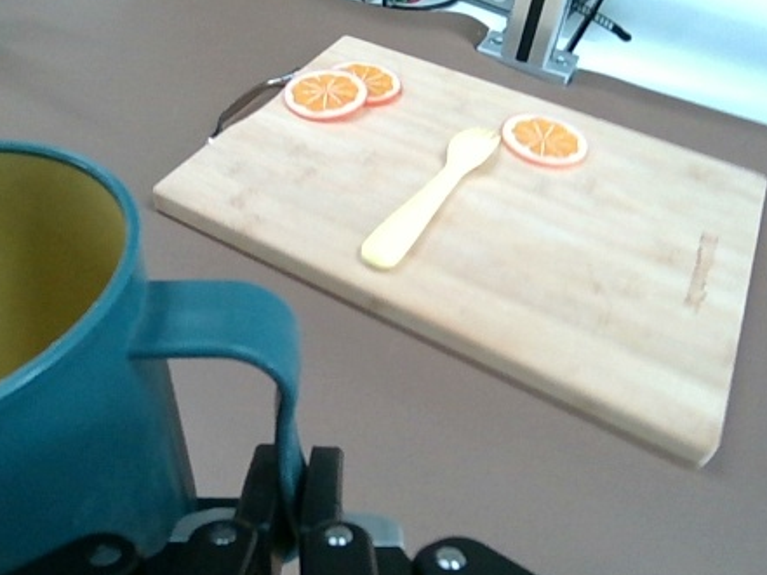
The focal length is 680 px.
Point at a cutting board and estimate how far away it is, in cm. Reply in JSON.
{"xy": [590, 280], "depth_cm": 37.4}
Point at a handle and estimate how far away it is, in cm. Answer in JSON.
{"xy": [397, 233], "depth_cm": 38.1}
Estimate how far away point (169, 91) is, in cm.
50.8
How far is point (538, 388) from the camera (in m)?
0.335
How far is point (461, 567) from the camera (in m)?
0.107
